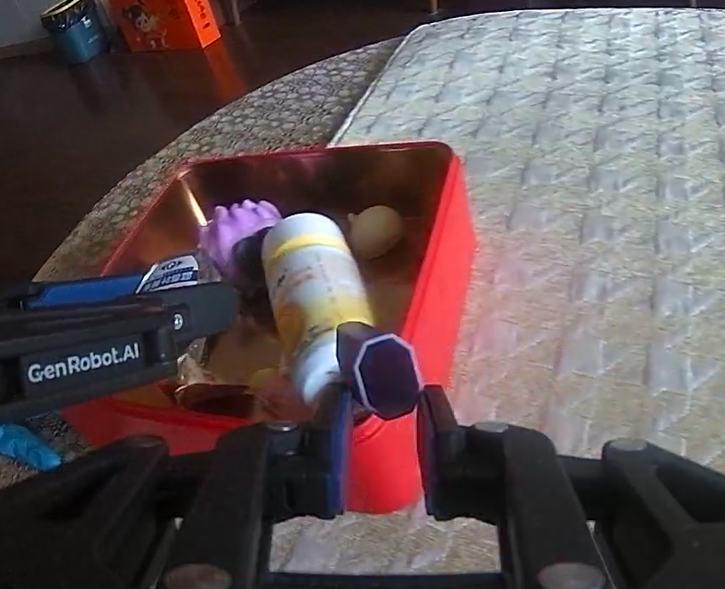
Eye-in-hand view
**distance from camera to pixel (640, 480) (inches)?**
About 3.0 inches from the camera.

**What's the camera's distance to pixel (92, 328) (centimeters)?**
Close to 14.7 centimeters.

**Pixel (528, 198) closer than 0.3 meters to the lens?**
No.

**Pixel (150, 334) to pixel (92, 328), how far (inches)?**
Best guess: 0.7 inches.

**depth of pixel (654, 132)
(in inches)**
Approximately 15.2 inches.

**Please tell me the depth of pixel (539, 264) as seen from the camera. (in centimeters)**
Around 33.3 centimeters.

